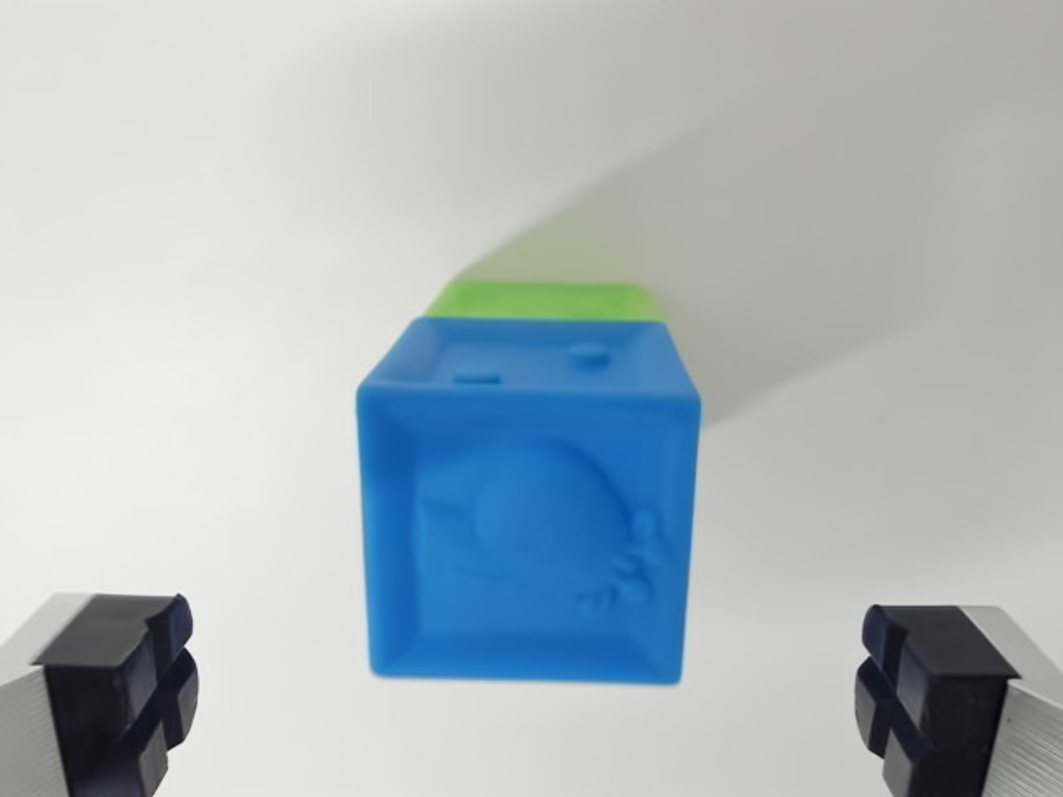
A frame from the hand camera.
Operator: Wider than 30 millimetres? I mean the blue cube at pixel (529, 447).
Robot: yes
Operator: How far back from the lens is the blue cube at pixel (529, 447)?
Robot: Roughly 0.137 metres.
